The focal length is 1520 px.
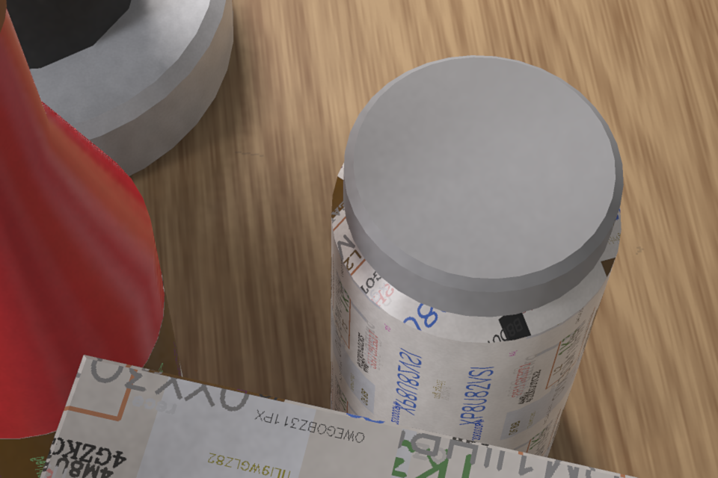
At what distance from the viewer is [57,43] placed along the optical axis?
44.3 cm

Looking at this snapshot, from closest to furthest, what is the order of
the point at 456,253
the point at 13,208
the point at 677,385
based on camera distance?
1. the point at 13,208
2. the point at 456,253
3. the point at 677,385

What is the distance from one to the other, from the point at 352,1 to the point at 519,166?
0.205 meters

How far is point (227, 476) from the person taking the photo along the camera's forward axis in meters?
0.221

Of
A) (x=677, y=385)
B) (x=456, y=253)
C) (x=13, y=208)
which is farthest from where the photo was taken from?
(x=677, y=385)

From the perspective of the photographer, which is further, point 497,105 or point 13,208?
point 497,105

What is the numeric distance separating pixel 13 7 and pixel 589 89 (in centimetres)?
18.4

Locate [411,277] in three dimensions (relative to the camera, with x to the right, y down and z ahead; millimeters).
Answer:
(11, 8, 307)

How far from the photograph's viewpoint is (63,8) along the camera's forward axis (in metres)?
0.432

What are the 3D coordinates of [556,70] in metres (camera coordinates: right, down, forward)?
(0.064, -0.055, 0.494)

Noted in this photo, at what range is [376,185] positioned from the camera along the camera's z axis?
12.29 inches

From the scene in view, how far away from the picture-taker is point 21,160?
0.255 meters

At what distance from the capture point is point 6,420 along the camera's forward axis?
297 mm

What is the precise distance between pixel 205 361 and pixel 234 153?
0.237 feet

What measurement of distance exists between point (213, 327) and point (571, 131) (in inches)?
6.33

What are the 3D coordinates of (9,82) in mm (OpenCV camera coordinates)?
(-56, -25, 241)

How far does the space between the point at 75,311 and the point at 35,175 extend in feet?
0.103

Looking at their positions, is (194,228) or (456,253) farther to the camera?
(194,228)

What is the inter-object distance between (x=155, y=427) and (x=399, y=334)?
10.8 cm

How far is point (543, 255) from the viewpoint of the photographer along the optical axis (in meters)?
0.305

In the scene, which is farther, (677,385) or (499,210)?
(677,385)

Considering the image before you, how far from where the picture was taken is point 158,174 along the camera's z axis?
0.471 meters

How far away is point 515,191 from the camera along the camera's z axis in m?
0.312
